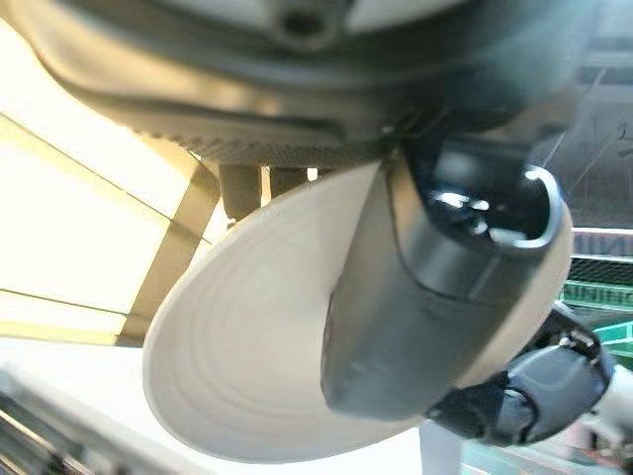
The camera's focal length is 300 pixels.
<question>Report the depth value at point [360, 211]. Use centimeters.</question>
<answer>Measured from the camera, point [360, 211] is 7.8 cm away.</answer>
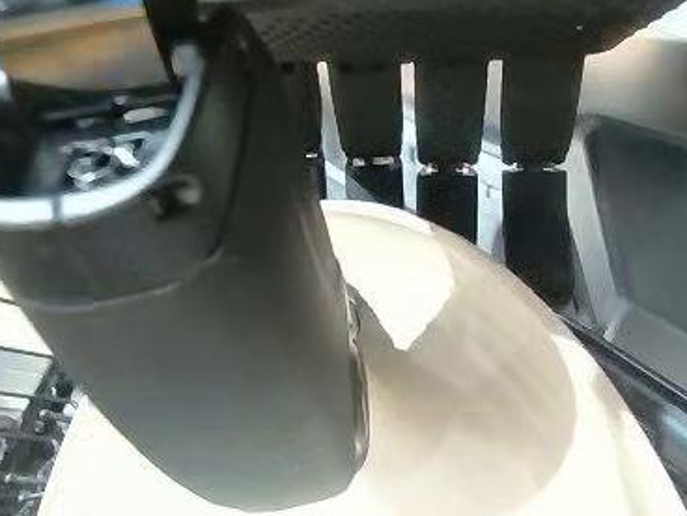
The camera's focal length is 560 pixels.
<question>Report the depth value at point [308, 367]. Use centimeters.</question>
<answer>Measured from the camera, point [308, 367] is 7.4 cm away.</answer>
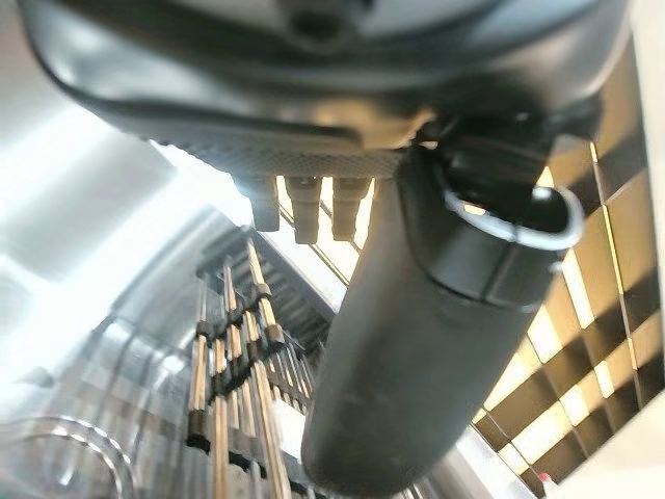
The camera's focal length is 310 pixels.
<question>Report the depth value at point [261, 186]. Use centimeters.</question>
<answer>Measured from the camera, point [261, 186] is 10.7 cm away.</answer>
